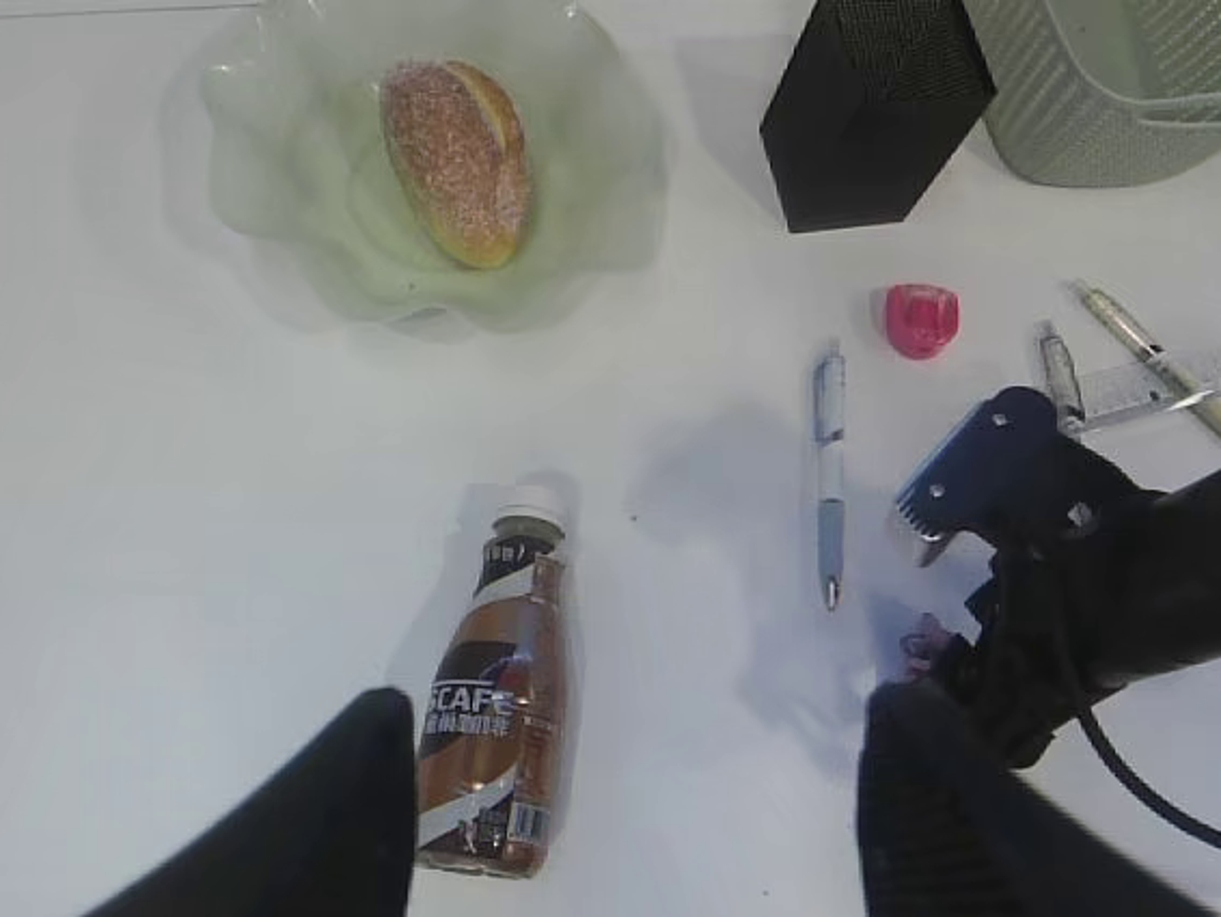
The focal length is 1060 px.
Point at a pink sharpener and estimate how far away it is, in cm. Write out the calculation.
Position in the image: (924, 311)
Edges: (922, 285), (922, 359)
Apparent span = 359 − 285 = 74 px
Real span ≈ 4.0 cm
Depth = focal length × real span / apparent span = 1060 × 4.0 / 74 = 57.3 cm
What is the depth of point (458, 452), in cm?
51.4
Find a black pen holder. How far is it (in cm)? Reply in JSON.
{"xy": [885, 87], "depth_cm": 49.9}
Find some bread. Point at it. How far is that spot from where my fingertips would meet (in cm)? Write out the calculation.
Where the fingertips would meet: at (640, 762), depth ≈ 12.0 cm
Bread: at (454, 130), depth ≈ 50.0 cm
Ahead = object depth − fingertip depth = 50.0 − 12.0 = 38.0 cm
Right of the fingertips ≈ -8.0 cm
Down from the fingertips ≈ -19.7 cm
Distance = √(ahead² + right² + down²) = √(38.0² + (-8.0)² + (-19.7)²) = 43.5 cm
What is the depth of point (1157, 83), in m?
0.67
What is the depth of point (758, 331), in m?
0.57
